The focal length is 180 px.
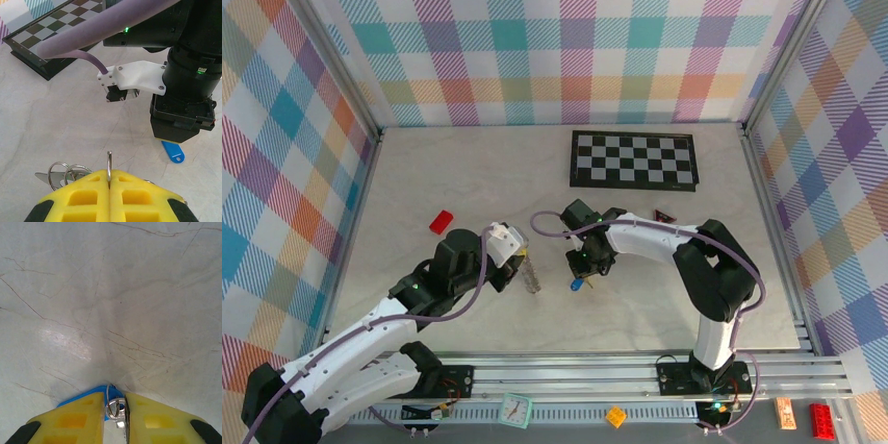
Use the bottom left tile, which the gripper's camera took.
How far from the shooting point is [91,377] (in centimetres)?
10.4

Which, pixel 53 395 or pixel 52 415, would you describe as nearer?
pixel 52 415

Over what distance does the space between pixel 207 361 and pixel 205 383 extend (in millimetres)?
13

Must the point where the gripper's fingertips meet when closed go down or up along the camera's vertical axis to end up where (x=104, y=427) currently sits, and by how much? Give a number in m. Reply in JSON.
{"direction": "down", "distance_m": 0.024}

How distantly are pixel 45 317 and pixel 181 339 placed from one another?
0.233ft

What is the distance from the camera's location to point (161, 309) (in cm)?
8.6

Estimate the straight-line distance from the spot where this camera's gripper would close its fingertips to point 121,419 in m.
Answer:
0.02

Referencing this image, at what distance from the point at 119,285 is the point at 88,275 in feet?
0.05

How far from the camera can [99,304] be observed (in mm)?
90

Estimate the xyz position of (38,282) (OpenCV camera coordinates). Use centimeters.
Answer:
(-3.6, -2.6, 9.2)

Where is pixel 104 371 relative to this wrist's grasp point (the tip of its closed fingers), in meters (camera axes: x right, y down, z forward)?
(-0.006, -0.014, 0.008)

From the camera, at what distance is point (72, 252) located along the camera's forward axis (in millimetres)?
84

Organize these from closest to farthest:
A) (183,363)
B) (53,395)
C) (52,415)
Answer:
(52,415) → (183,363) → (53,395)

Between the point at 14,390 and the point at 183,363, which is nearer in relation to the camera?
the point at 183,363

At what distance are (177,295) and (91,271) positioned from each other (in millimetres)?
41

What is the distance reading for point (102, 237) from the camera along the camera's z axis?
80 mm

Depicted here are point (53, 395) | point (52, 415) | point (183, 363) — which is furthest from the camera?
point (53, 395)

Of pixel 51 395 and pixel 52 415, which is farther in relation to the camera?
pixel 51 395

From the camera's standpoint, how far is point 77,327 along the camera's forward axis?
0.10 meters

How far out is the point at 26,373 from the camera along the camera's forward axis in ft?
0.36

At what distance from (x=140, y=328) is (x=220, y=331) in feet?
0.12

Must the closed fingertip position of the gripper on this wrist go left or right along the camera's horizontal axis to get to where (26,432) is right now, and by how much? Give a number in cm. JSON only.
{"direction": "left", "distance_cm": 2.9}

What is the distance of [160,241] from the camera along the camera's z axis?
77 mm

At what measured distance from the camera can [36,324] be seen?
0.10 metres

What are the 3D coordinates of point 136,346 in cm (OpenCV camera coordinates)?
(1.3, 0.7, 9.3)

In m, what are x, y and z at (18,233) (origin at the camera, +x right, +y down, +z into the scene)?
(-0.044, -0.047, 0.086)

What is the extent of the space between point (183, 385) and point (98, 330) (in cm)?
5.3
